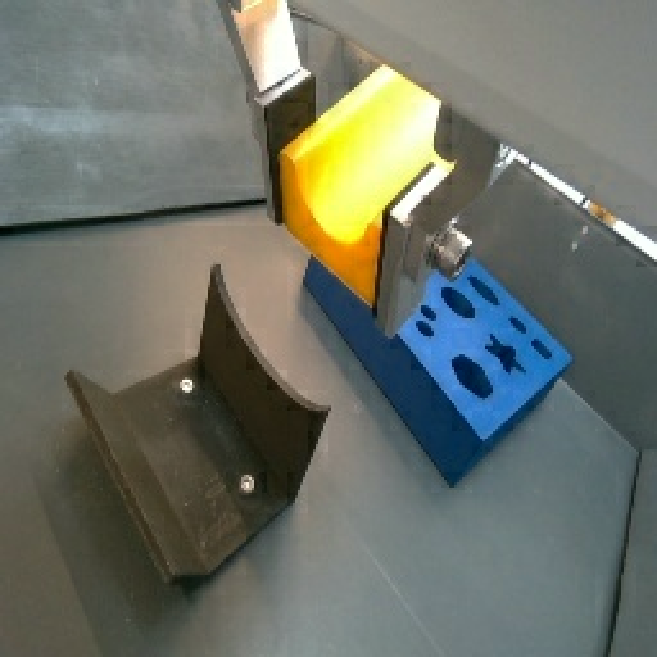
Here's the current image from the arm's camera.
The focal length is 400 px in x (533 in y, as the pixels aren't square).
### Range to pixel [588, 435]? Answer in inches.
It's about 18.8 in away.

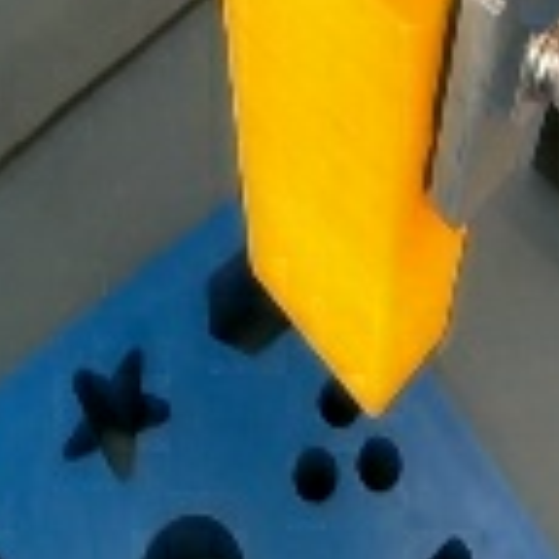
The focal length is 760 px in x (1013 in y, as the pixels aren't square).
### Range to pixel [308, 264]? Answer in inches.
It's about 6.6 in away.

